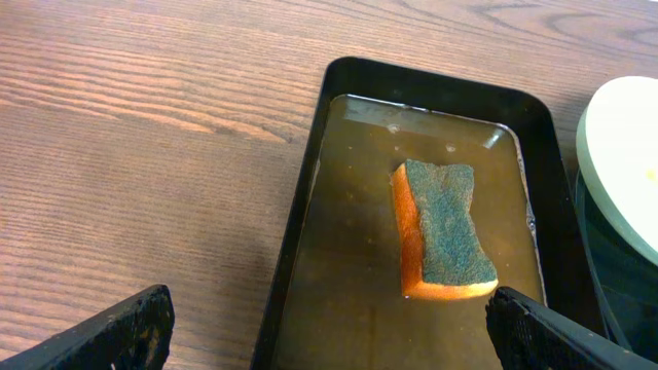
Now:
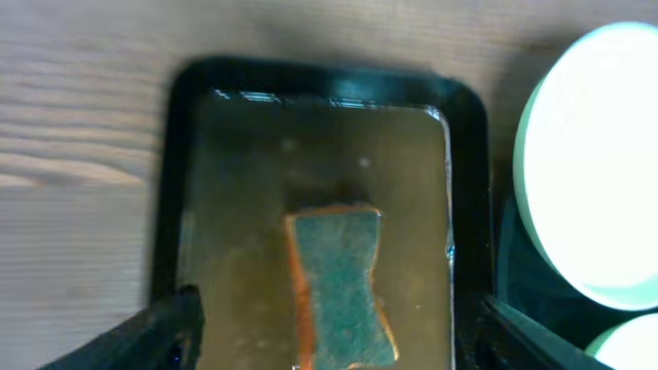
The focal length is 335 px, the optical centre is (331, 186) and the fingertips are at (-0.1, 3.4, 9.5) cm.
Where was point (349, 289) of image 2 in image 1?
[450, 219]
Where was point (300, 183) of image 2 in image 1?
[403, 156]
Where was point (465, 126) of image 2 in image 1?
[533, 125]
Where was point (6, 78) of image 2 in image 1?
[208, 73]
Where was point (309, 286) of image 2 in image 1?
[419, 207]
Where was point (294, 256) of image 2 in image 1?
[404, 190]
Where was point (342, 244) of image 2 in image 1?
[444, 184]
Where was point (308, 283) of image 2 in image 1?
[418, 205]
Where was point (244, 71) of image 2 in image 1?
[374, 77]
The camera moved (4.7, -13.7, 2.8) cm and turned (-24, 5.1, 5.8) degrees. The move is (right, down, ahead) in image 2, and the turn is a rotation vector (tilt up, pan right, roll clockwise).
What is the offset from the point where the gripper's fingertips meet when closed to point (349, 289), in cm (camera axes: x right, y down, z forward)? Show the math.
In image 1: (450, 219)
Lens distortion: small
Corrected for the turn = (450, 219) rotated by (24, -5.1, -5.8) degrees = (418, 65)
Disparity in y = 65 - 289 = -224 px
Pixels from centre = 65 - 186 = -121 px
Depth = (focal length * move down - pixels from centre * move ahead) / disparity = (335 * (-13.7) - (-121) * 2.8) / (-224) = (-4589.5 - (-338.8)) / (-224) = -4250.7 / (-224) = 19.0 cm
Right of the camera = (x - centre x) * depth / focal length = (349 - 331) * 19.0 / 335 = 1.0 cm
Down from the camera = (y - centre y) * depth / focal length = (289 - 186) * 19.0 / 335 = 5.8 cm
Offset = (right, down, depth) - fingertips = (1.0, 5.8, 19.0) - (-0.1, 3.4, 9.5) = (1.1, 2.4, 9.5) cm
Between the fingers? no
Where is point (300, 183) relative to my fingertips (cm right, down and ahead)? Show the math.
In image 1: (403, 156)
Lens distortion: small
Corrected for the turn = (403, 156) rotated by (24, -5.1, -5.8) degrees = (368, -6)
Disparity in y = -6 - 183 = -189 px
Pixels from centre = -6 - 186 = -192 px
Depth = (focal length * move down - pixels from centre * move ahead) / disparity = (335 * (-13.7) - (-192) * 2.8) / (-189) = (-4589.5 - (-537.6)) / (-189) = -4051.9 / (-189) = 21.4 cm
Right of the camera = (x - centre x) * depth / focal length = (300 - 331) * 21.4 / 335 = -2.0 cm
Down from the camera = (y - centre y) * depth / focal length = (183 - 186) * 21.4 / 335 = -0.2 cm
Offset = (right, down, depth) - fingertips = (-2.0, -0.2, 21.4) - (-0.1, 3.4, 9.5) = (-1.9, -3.6, 11.9) cm
Between the fingers? no
